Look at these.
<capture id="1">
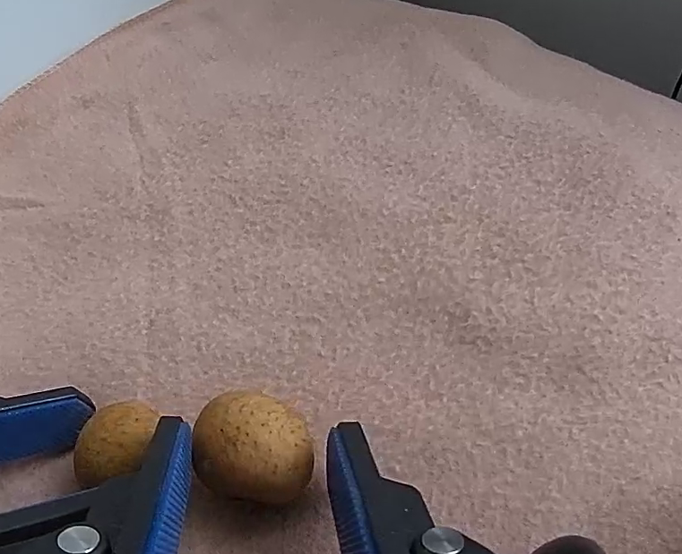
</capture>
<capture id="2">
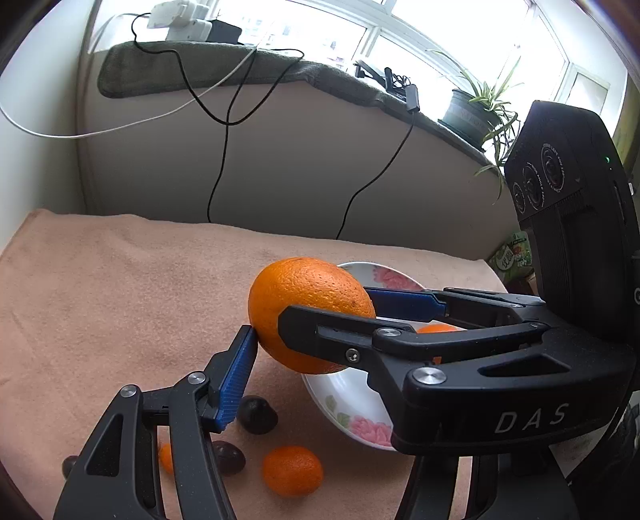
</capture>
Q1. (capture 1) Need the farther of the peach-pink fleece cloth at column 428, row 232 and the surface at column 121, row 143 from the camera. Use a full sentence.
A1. Of the two, the peach-pink fleece cloth at column 428, row 232 and the surface at column 121, row 143, the farther is the surface at column 121, row 143.

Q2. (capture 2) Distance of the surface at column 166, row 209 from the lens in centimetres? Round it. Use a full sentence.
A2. Measured from the camera, the surface at column 166, row 209 is 35 cm away.

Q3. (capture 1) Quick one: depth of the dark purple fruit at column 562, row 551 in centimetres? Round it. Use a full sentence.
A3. The photo places the dark purple fruit at column 562, row 551 at a depth of 9 cm.

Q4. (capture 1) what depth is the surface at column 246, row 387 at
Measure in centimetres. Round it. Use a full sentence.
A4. The surface at column 246, row 387 sits 14 cm from the camera.

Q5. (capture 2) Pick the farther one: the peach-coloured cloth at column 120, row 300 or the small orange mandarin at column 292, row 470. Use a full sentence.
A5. Given the peach-coloured cloth at column 120, row 300 and the small orange mandarin at column 292, row 470, the farther one from the lens is the peach-coloured cloth.

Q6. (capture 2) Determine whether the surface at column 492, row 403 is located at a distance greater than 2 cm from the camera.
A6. Yes.

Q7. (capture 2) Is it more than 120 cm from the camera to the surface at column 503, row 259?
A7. No.

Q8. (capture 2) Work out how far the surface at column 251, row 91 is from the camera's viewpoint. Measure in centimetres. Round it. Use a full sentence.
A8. From where the picture was taken, the surface at column 251, row 91 is about 26 cm away.

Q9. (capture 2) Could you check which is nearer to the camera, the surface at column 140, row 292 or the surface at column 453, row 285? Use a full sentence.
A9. Of the surface at column 140, row 292 and the surface at column 453, row 285, nearest the camera position is the surface at column 140, row 292.

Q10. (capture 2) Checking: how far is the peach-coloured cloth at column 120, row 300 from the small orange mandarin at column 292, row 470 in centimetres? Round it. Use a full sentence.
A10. Going straight from the peach-coloured cloth at column 120, row 300 to the small orange mandarin at column 292, row 470 covers 18 cm.

